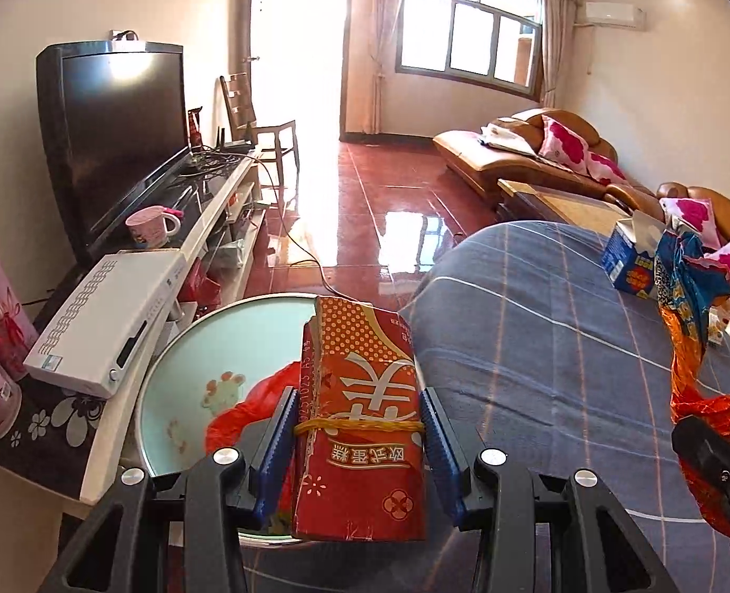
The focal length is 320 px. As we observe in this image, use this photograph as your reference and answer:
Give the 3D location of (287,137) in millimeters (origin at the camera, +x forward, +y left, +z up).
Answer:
(2115, 555, 1165)

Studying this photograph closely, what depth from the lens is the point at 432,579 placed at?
0.140m

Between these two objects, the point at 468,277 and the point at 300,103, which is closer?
the point at 468,277

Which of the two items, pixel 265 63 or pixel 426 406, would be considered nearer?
pixel 426 406

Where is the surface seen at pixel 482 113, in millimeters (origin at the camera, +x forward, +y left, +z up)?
(3159, -1362, 2135)

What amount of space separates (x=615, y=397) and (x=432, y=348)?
0.587 ft

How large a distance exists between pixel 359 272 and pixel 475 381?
122.3cm

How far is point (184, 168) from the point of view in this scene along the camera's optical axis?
1.072 meters

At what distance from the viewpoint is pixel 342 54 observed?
2643 millimetres

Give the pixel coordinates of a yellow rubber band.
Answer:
[361,425]

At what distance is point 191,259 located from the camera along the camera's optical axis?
0.648 meters

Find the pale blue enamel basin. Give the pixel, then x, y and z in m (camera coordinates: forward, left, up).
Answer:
(190, 360), at (0.258, 0.157, -0.055)

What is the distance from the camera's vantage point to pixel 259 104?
2350mm

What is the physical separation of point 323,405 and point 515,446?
14.5cm

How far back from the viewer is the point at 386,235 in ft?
5.583

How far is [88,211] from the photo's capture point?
48.8 cm

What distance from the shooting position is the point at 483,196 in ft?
6.686

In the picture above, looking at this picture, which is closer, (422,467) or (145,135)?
(422,467)

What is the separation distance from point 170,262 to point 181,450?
0.418 metres
